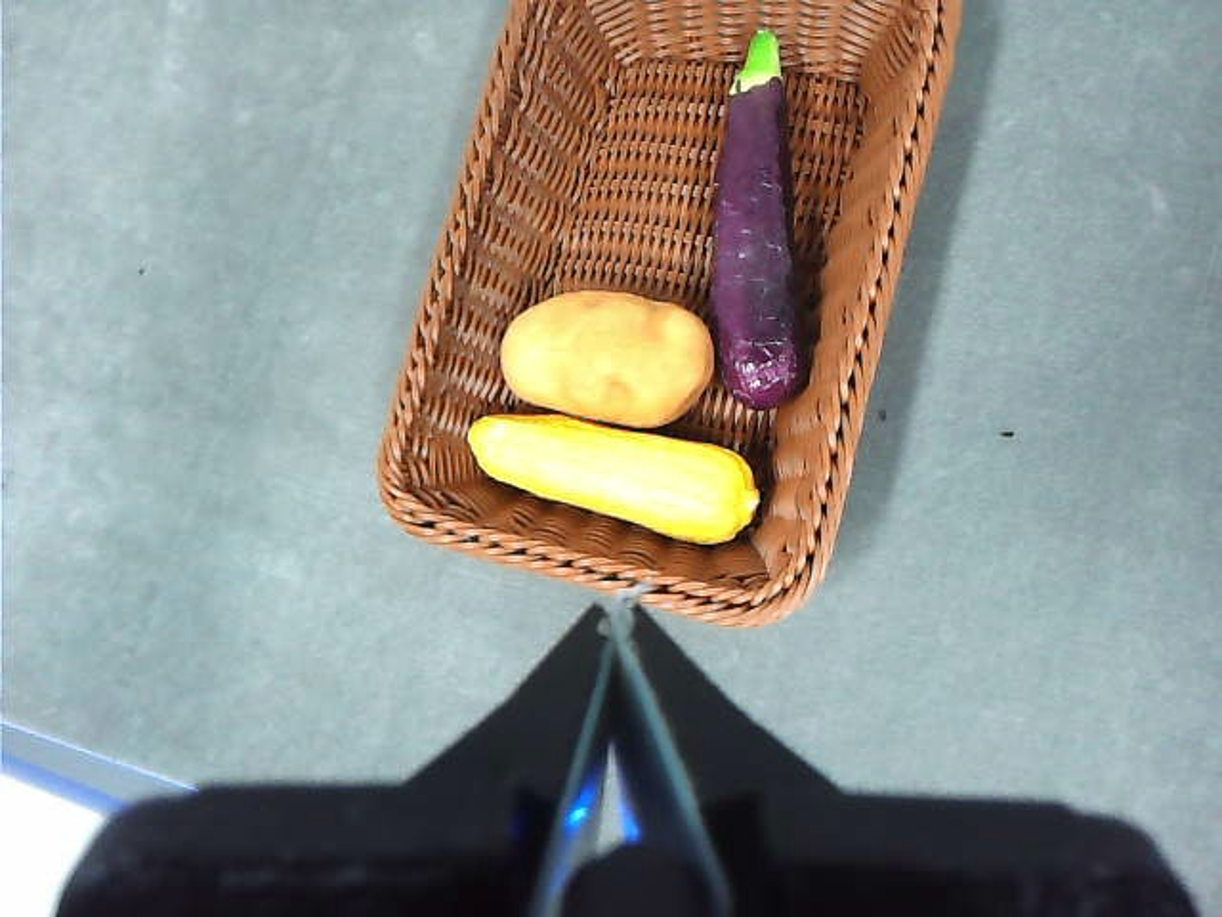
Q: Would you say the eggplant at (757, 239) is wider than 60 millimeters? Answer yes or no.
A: No.
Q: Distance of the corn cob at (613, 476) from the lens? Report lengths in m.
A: Estimated at 0.357 meters.
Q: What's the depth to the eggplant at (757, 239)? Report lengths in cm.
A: I'd estimate 36.5 centimeters.
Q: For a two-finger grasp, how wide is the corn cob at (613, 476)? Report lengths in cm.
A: roughly 3.7 centimeters
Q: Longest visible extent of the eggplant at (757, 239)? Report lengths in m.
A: 0.155 meters end to end.
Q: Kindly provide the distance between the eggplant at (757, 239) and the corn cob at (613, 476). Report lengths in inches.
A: Somewhere around 4.6 inches.
